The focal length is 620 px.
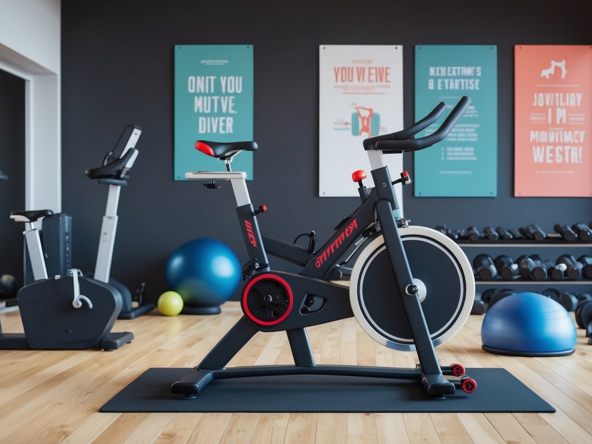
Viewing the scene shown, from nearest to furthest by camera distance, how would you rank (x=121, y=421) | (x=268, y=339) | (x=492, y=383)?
1. (x=121, y=421)
2. (x=492, y=383)
3. (x=268, y=339)

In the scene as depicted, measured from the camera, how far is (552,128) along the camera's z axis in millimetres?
5431

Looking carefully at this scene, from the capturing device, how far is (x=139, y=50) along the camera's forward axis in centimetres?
559

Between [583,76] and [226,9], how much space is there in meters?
3.24

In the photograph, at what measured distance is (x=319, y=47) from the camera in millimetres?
5510

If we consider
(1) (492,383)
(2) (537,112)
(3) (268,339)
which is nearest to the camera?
(1) (492,383)

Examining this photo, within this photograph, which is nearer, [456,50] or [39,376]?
[39,376]

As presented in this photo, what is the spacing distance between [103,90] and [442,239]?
413cm

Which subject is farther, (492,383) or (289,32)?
(289,32)

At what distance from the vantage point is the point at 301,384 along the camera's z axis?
105 inches

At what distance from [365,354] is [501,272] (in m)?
1.85

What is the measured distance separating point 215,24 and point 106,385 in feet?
12.4

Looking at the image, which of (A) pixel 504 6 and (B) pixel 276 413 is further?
(A) pixel 504 6

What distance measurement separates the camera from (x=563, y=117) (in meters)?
5.43

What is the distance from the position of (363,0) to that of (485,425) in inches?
171

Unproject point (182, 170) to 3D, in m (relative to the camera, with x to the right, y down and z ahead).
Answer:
(-1.02, -0.46, 5.54)

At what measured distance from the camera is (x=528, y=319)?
332 centimetres

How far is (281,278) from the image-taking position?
2.50m

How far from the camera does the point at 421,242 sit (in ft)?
8.09

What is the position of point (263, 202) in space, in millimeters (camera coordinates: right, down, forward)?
(-287, -179, 5534)

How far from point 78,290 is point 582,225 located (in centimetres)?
380

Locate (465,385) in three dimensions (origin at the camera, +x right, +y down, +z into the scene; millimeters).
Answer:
(665, 642, 2411)

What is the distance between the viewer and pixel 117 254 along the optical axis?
5595 mm
